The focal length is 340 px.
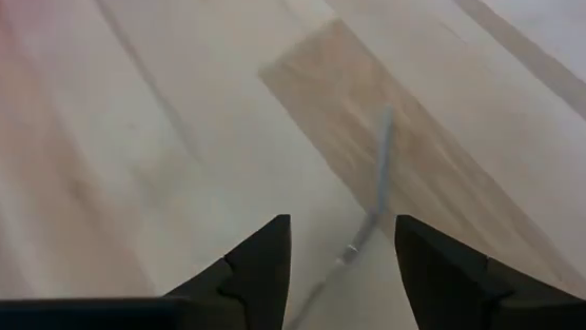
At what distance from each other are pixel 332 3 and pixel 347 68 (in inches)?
1.37

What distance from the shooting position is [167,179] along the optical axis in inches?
5.97

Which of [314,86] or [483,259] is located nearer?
[483,259]

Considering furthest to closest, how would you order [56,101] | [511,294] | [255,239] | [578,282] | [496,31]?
[56,101]
[496,31]
[578,282]
[255,239]
[511,294]

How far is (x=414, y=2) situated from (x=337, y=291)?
13.0 centimetres

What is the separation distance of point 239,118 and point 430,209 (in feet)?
0.290

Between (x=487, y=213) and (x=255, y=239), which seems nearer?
(x=255, y=239)

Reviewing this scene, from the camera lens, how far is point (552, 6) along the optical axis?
0.140m

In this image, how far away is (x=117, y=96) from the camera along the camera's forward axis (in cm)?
16.8

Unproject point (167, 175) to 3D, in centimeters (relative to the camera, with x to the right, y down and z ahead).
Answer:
(-5.5, 0.5, 15.2)

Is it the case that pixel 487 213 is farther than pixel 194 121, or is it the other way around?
pixel 194 121

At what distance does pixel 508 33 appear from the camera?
0.141 m

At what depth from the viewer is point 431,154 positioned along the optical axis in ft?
0.438

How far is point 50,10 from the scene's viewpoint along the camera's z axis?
190mm

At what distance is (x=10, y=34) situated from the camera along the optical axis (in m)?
0.191

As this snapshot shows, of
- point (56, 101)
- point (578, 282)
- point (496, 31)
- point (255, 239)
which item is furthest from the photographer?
point (56, 101)

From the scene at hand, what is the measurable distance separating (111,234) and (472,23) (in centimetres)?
18.1

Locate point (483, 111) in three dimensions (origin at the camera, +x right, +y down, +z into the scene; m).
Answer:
(0.077, -0.022, 0.134)

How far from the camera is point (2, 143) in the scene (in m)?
0.173

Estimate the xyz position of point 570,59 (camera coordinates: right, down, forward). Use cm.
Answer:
(11.4, -4.3, 13.3)

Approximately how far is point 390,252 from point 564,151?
3.05 inches

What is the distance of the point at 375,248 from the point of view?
0.421 feet
